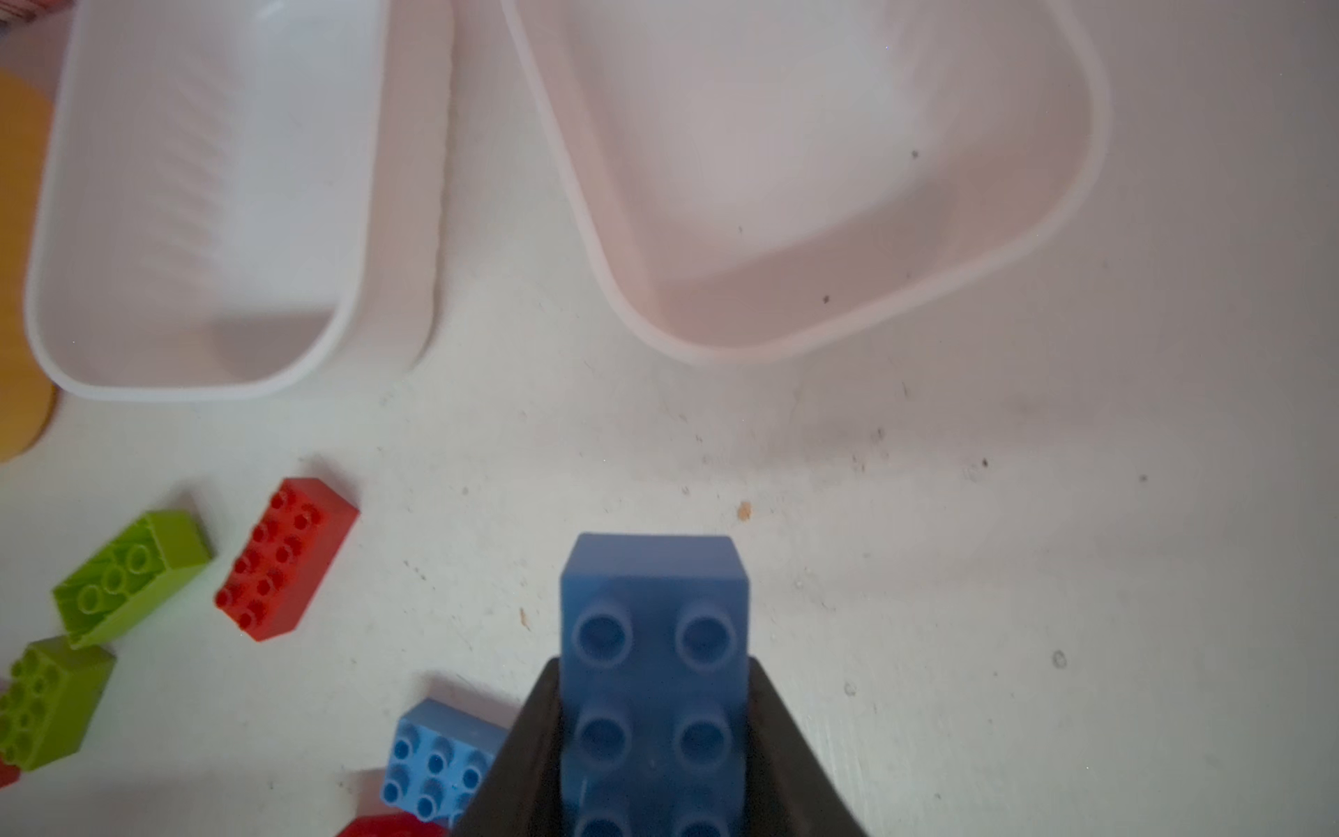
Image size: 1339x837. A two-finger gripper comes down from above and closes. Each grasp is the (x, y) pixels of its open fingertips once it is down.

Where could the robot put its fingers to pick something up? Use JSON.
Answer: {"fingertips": [[261, 504], [343, 586]]}

